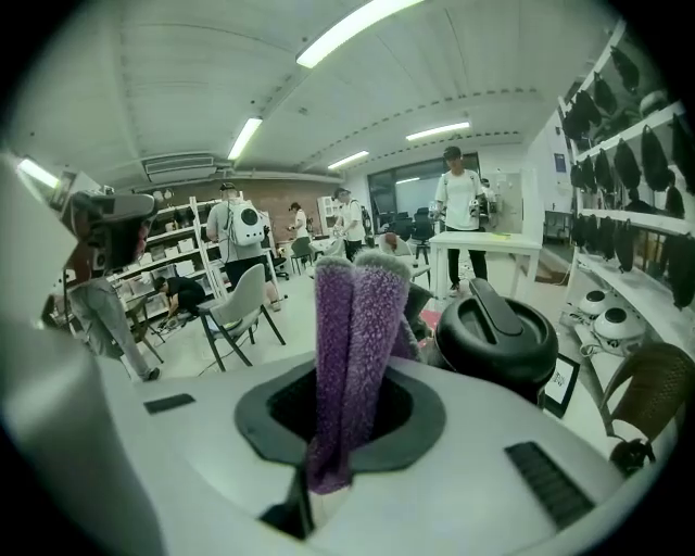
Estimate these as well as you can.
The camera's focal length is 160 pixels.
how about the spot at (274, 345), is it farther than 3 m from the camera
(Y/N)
N.
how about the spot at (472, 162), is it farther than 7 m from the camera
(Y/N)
N.
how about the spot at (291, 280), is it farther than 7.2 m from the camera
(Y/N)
N.
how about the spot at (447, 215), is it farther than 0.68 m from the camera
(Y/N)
Y.
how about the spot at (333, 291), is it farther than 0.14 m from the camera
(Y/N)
N.
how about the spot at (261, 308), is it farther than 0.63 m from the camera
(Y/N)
Y.
